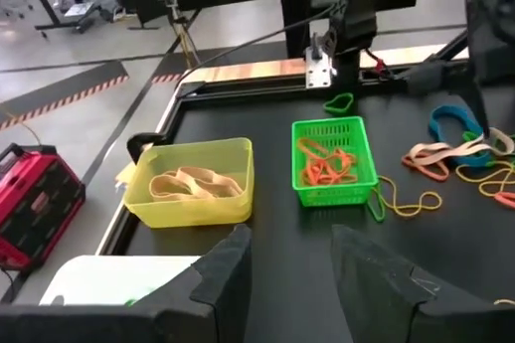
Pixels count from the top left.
Say whether the arm needs to shift left or right to align with the yellow basket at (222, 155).
A: left
B: right
A: left
Distance from the jaw tips to the yellow basket along the approach axis?
A: 72.1 cm
B: 41.9 cm
C: 24.4 cm
B: 41.9 cm
